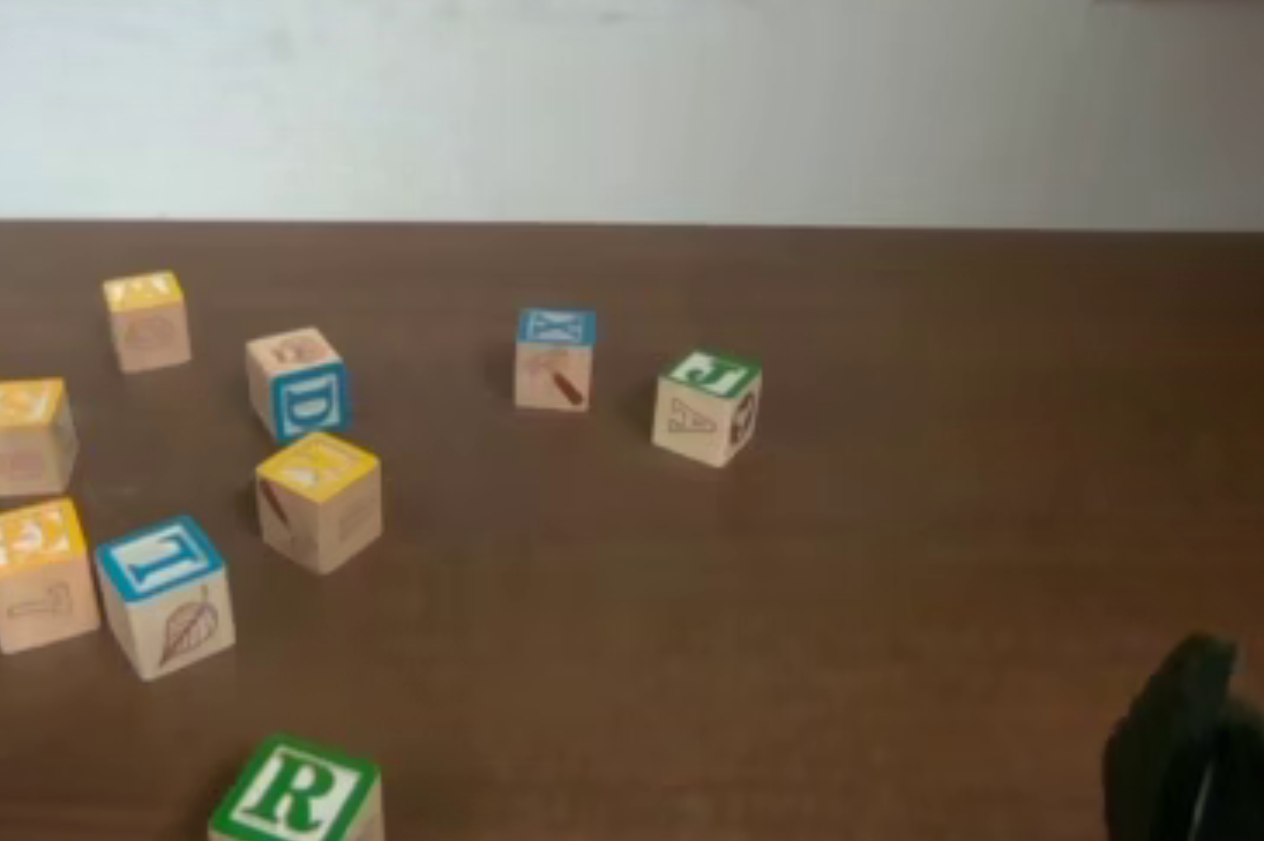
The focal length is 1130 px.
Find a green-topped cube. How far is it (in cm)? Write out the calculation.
Position in the image: (711, 385)
Endpoints: (702, 457), (713, 353)
Size in the image = √((713 − 702)² + (457 − 353)²) = 105 px
Actual size ≈ 4.0 cm
Depth = focal length × actual size ÷ size in the image = 1130 × 4.0 ÷ 105 = 43.0 cm
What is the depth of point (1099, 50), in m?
0.58
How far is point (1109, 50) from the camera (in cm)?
58.3
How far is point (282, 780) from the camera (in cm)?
26.2
